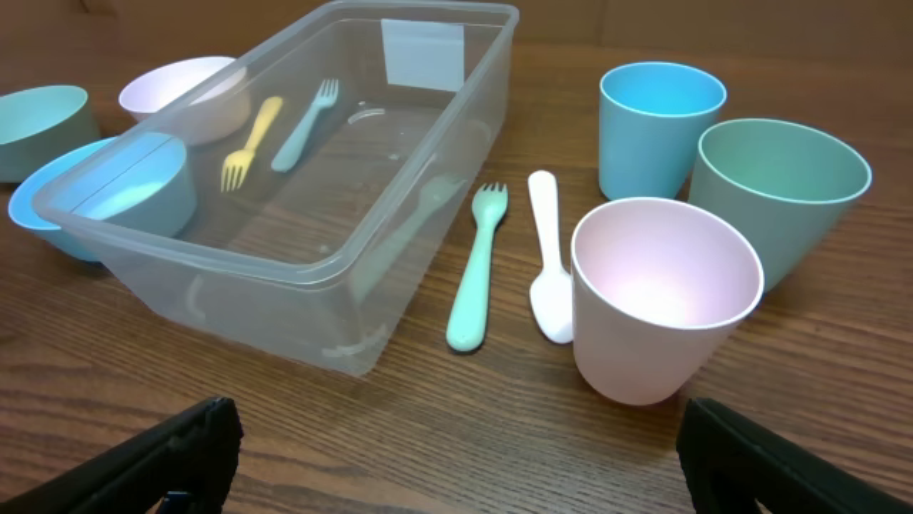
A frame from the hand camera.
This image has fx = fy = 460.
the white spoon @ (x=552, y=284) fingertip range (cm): 21
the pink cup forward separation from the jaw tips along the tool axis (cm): 14
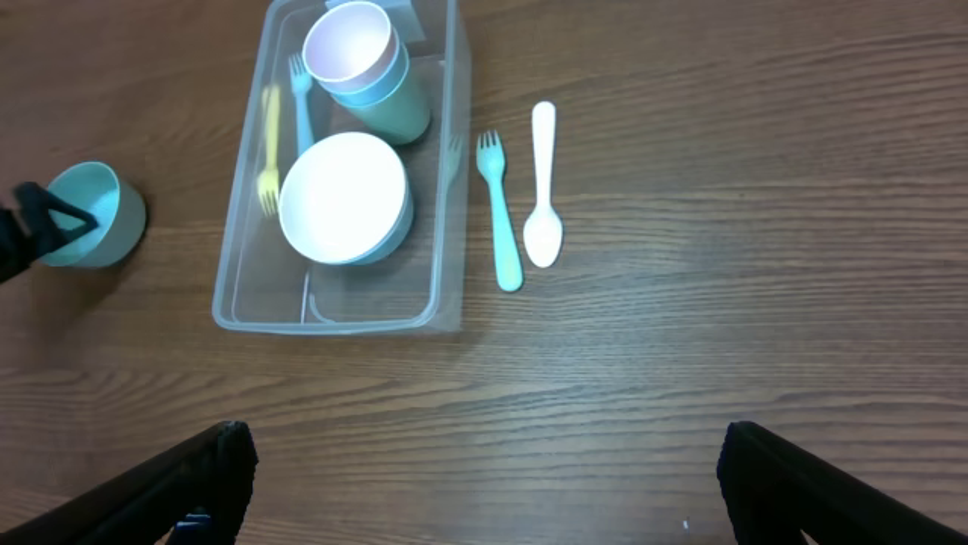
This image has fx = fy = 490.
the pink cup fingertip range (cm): 39
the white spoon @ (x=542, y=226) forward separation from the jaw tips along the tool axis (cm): 33
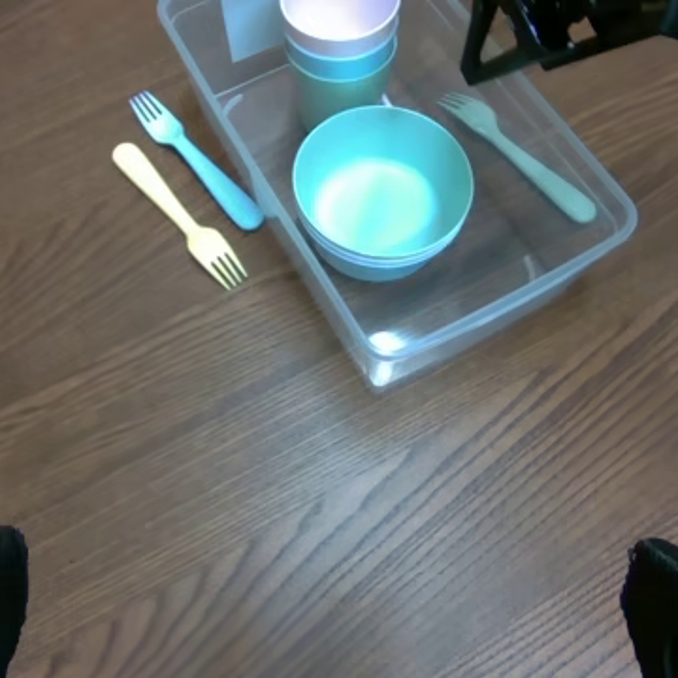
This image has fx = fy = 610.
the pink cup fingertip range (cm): 37
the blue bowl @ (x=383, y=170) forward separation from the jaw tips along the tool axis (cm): 40
